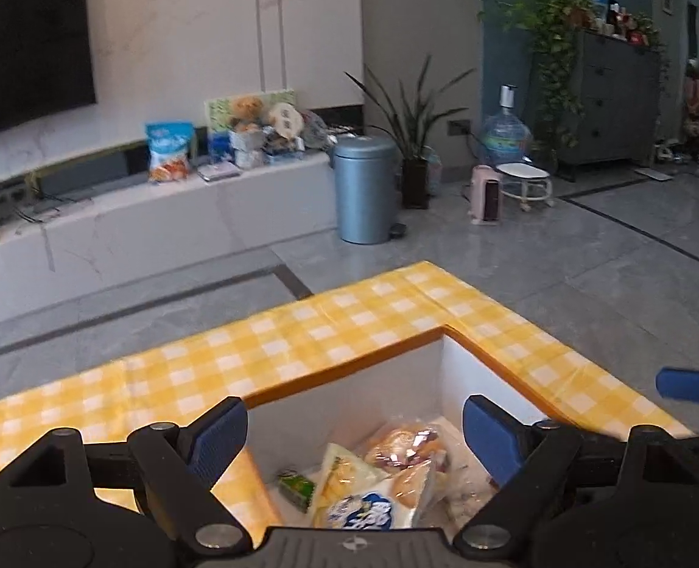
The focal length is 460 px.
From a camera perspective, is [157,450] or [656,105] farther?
[656,105]

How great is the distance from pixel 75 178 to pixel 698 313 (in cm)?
236.6

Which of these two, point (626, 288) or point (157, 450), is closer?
point (157, 450)

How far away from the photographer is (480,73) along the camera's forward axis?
2.21 m

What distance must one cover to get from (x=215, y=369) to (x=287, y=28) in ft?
5.41

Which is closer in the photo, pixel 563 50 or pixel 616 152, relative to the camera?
pixel 563 50

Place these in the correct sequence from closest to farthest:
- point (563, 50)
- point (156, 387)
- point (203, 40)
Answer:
1. point (156, 387)
2. point (203, 40)
3. point (563, 50)

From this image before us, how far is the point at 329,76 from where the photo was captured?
1863mm

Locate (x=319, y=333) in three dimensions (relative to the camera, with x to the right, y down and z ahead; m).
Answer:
(-0.039, 0.064, 0.583)

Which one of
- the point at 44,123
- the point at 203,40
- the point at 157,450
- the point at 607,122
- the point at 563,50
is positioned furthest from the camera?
the point at 607,122

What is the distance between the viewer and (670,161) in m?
3.04

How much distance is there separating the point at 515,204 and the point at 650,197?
3.352 ft

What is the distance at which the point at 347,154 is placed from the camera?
1.63 metres

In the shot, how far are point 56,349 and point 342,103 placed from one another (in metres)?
1.54

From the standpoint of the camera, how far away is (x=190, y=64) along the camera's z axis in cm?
156.7

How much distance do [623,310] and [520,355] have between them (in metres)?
1.00

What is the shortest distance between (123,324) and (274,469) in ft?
3.88

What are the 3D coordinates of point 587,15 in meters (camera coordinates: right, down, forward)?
(1.405, -1.614, 2.086)

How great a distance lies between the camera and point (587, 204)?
6.960 feet

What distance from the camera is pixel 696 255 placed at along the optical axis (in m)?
1.59

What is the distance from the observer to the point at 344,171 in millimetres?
1662

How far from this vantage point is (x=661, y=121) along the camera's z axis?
3.13m

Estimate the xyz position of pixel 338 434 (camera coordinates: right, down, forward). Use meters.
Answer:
(-0.010, 0.135, 0.391)
